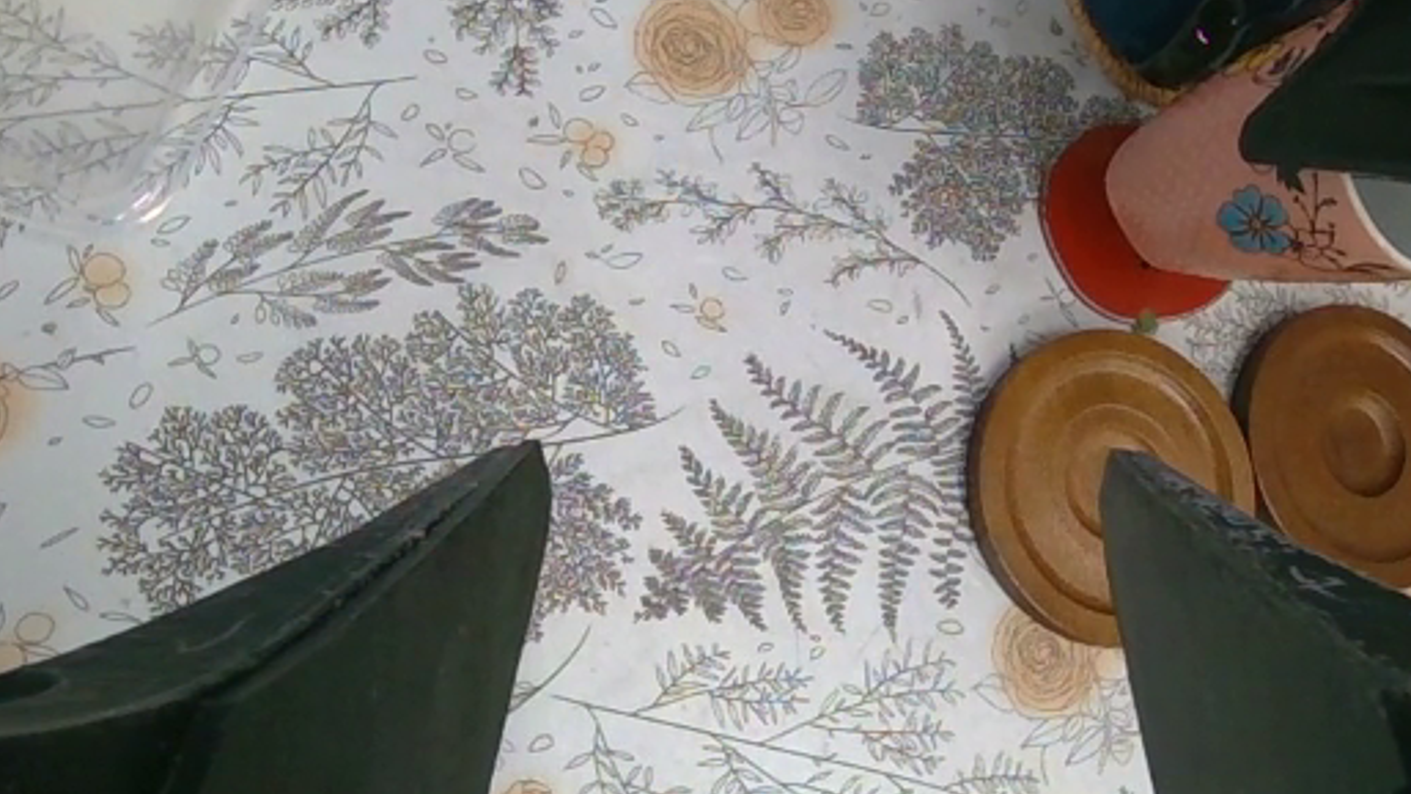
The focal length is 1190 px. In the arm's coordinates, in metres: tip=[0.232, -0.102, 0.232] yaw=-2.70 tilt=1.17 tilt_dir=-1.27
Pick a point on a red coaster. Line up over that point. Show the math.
Red coaster: at (1135, 292)
Spot straight below the gripper: (586, 581)
Gap right in the image ≈ 0.192 m
Gap up in the image ≈ 0.109 m
Image right, in the arm's axes = (cos(yaw), sin(yaw)) = (cos(-2.70), sin(-2.70)) = (-0.904, -0.427)
Image up, in the arm's axes = (-sin(yaw), cos(yaw)) = (0.427, -0.904)
Move = gap right × image right + gap up × image up = 0.192 × (-0.904, -0.427) + 0.109 × (0.427, -0.904) = (-0.127, -0.181) m
New position = tip + move = (0.232, -0.102) + (-0.127, -0.181) = (0.105, -0.283) m
Length of the move = √((-0.127)² + (-0.181)²) = 0.221 m
Lined up before the move (within 0.02 m)? 0.221 ≥ 0.02, so no
